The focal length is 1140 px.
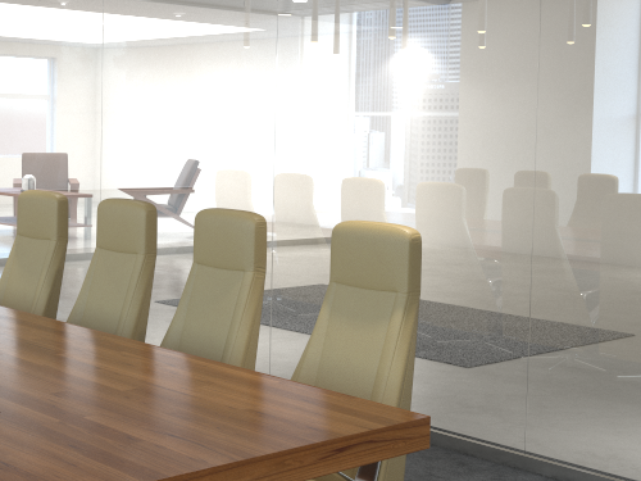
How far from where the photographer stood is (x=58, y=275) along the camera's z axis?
19.8 feet

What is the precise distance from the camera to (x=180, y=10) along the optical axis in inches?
315

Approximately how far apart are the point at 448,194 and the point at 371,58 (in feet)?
3.23

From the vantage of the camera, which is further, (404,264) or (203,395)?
(404,264)

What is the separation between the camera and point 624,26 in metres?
5.57

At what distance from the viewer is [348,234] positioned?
15.0 feet

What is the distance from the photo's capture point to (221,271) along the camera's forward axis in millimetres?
5053

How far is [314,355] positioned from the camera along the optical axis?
462 centimetres

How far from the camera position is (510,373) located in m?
6.15

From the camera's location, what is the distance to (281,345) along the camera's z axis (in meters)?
7.42

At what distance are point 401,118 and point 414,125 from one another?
10 cm

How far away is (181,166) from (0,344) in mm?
3772

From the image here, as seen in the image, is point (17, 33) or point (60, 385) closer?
point (60, 385)

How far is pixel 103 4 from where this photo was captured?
8682mm

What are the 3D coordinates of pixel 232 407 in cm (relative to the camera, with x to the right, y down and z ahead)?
(-27, 52, 355)

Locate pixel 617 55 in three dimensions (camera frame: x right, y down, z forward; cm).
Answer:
(144, -90, 561)

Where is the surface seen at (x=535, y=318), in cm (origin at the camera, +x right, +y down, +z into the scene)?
(112, 41, 603)

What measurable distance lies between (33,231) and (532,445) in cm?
291

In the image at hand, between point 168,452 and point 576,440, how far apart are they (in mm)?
3353

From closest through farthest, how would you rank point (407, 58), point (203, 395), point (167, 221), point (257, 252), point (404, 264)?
point (203, 395) → point (404, 264) → point (257, 252) → point (407, 58) → point (167, 221)

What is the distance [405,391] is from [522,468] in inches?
80.2

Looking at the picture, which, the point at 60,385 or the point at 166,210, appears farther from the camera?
the point at 166,210

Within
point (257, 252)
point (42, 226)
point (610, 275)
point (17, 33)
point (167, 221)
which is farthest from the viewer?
point (17, 33)
